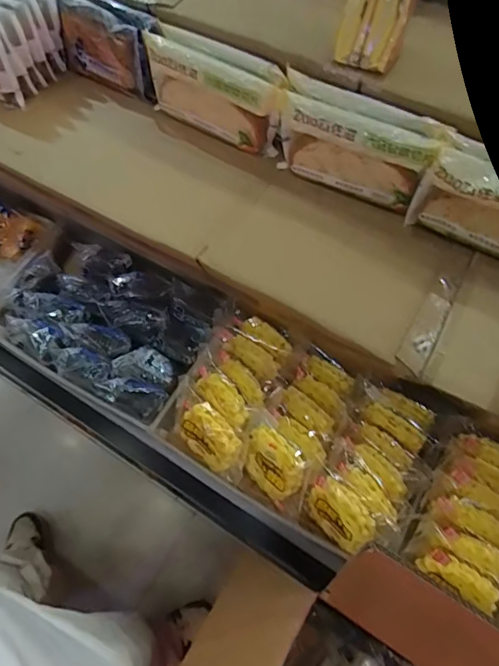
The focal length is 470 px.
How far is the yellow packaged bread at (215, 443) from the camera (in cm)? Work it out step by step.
Edges: (184, 412), (236, 464)
True size ≈ 8.8 cm
Size in pixels = sqrt((236 - 184)^2 + (464 - 412)^2) = 74 px
Distance from the camera = focal length * true size / size in pixels = 470 * 8.8 / 74 = 55.9 cm
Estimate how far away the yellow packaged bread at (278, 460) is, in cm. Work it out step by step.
Edges: (249, 435), (300, 488)
True size ≈ 8.5 cm
Size in pixels = sqrt((300 - 249)^2 + (488 - 435)^2) = 74 px
Distance from the camera = focal length * true size / size in pixels = 470 * 8.5 / 74 = 54.0 cm
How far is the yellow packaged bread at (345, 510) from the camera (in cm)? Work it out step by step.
Edges: (314, 484), (369, 543)
True size ≈ 8.7 cm
Size in pixels = sqrt((369 - 314)^2 + (543 - 484)^2) = 81 px
Distance from the camera = focal length * true size / size in pixels = 470 * 8.7 / 81 = 50.5 cm
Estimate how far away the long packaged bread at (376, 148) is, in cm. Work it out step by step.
Edges: (286, 76), (451, 137)
True size ≈ 19.7 cm
Size in pixels = sqrt((451 - 286)^2 + (137 - 76)^2) = 176 px
Distance from the camera = focal length * true size / size in pixels = 470 * 19.7 / 176 = 52.6 cm
